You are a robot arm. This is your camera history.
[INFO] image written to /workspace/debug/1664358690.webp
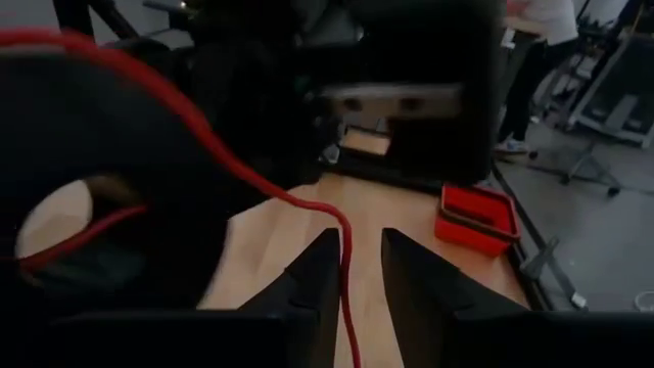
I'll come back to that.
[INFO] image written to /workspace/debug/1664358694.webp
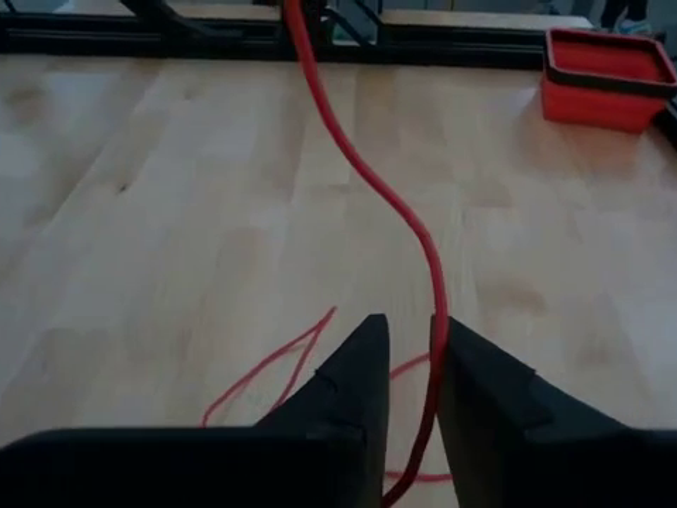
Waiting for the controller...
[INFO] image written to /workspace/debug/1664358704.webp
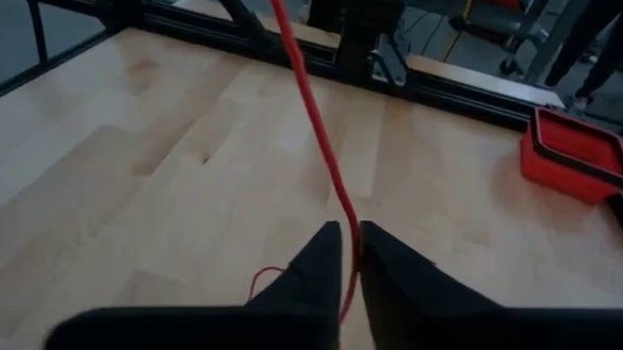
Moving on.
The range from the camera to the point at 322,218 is 0.3m.
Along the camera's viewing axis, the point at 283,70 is 0.5m out.
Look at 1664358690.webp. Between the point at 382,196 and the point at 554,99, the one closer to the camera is the point at 382,196.
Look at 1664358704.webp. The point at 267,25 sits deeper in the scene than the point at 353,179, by 0.2m.
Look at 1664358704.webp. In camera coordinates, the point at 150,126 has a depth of 0.4m.
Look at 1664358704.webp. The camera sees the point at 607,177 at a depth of 0.4m.
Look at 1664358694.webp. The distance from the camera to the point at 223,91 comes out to 0.5m.
